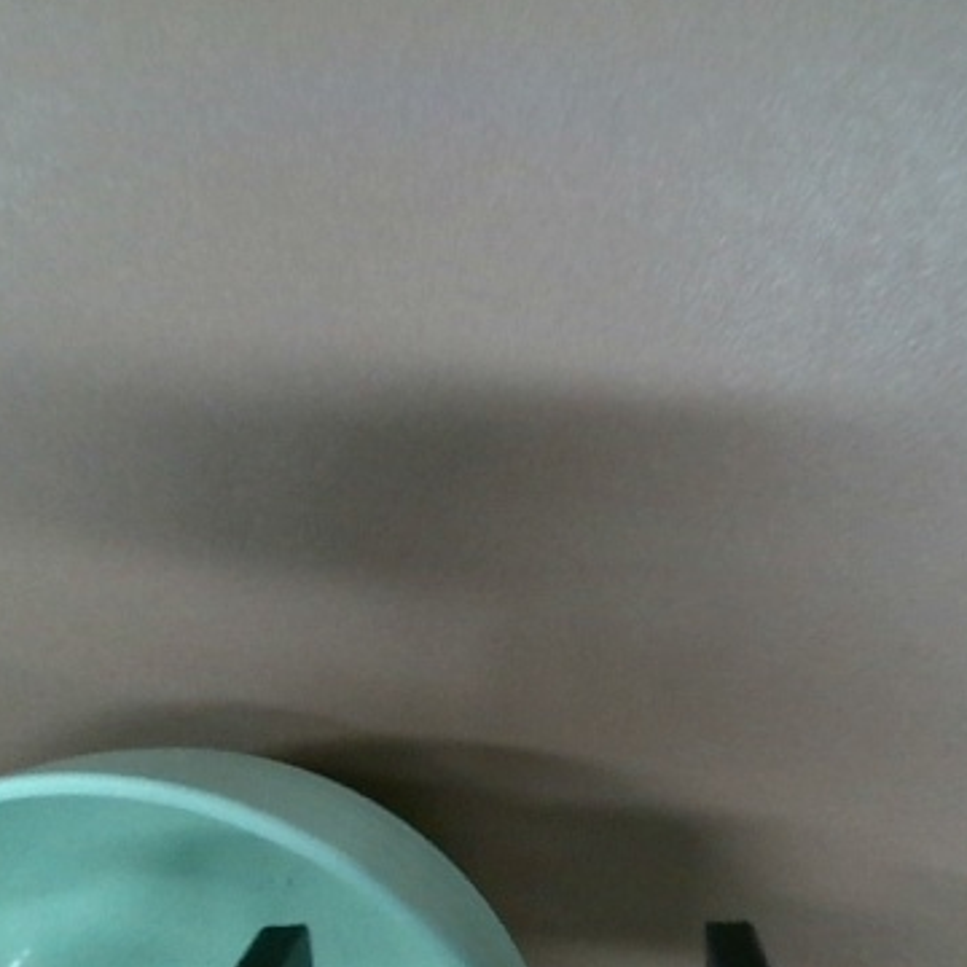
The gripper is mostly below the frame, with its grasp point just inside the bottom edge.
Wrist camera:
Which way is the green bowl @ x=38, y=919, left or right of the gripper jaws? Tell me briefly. I'm going with left.
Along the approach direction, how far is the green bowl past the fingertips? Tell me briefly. 3.5 cm along the approach axis.
